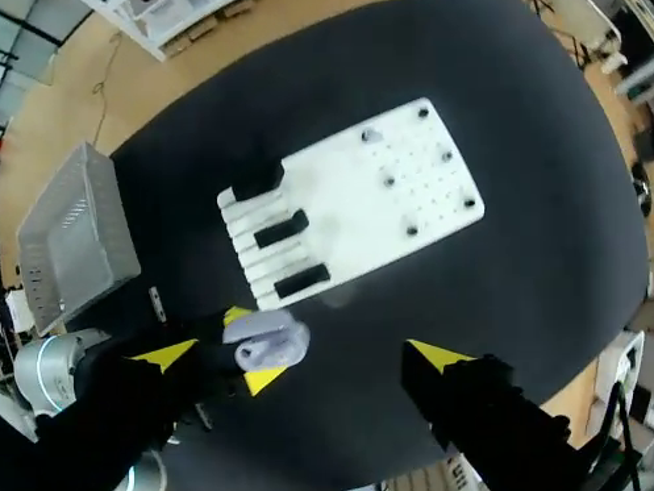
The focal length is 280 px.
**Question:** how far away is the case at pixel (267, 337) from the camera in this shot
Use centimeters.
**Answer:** 17.0 centimeters

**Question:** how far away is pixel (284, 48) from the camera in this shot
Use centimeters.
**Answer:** 32.4 centimeters

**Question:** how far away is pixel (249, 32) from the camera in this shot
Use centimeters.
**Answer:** 110.5 centimeters

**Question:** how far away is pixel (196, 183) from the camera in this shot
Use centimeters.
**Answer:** 34.0 centimeters

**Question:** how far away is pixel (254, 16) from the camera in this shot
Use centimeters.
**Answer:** 109.9 centimeters

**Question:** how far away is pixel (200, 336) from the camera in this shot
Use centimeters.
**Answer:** 18.1 centimeters

